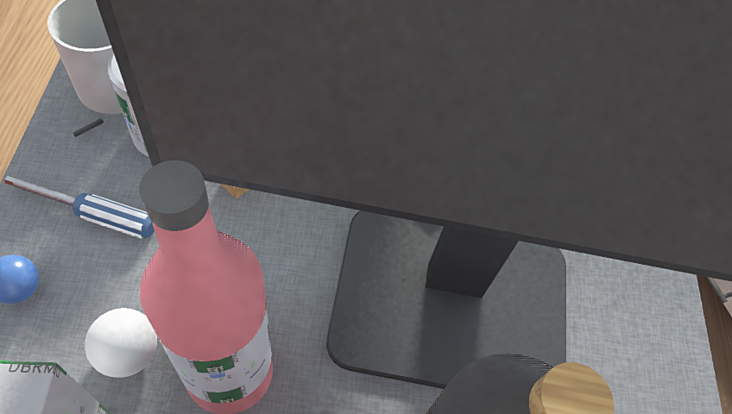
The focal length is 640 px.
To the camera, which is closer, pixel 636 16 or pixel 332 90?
pixel 636 16

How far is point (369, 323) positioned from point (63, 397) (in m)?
0.267

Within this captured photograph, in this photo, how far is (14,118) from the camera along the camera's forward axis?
55.87 inches

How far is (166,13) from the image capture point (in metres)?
0.344

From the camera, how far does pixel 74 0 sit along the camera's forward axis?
0.646m

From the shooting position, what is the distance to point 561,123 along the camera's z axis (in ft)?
1.204

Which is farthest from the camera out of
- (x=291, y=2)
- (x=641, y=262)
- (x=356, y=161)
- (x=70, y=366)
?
(x=70, y=366)

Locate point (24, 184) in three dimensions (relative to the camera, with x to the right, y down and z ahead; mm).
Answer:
(-330, -22, 614)

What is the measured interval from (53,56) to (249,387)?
4.317ft

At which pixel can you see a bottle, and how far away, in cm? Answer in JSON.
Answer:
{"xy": [204, 295], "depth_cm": 35.9}

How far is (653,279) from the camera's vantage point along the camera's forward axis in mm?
645

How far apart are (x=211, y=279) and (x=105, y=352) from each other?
0.206 m

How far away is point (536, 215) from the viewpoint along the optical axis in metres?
0.452

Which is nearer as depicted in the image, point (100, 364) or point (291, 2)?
point (291, 2)

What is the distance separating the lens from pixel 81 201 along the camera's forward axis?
603 millimetres

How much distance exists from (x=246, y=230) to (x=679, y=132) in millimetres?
407

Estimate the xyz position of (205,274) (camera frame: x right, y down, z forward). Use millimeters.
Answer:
(-89, 38, 352)

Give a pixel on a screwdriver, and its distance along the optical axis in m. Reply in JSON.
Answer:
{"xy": [96, 209], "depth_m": 0.601}

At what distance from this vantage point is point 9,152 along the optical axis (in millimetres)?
1374

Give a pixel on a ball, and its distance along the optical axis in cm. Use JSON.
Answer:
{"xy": [17, 279], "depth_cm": 54.4}
